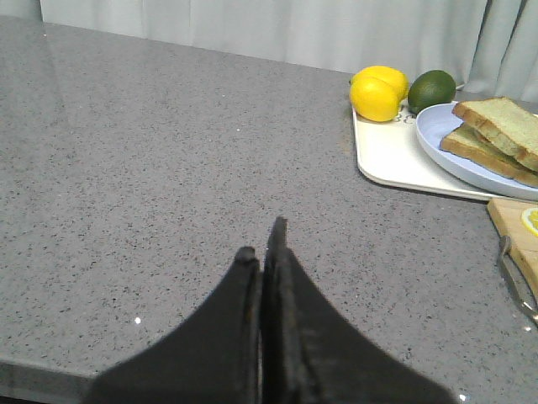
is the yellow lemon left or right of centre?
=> right
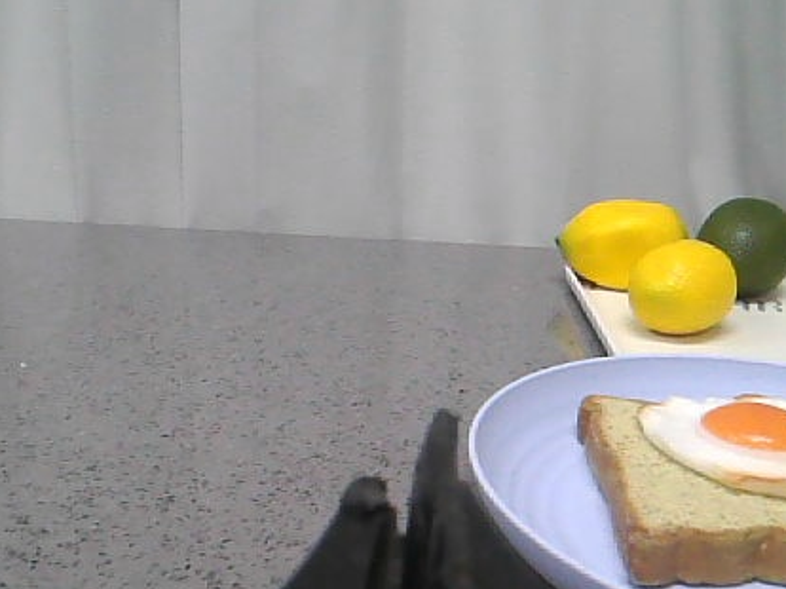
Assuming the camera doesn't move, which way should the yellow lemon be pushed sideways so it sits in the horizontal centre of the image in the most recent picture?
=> left
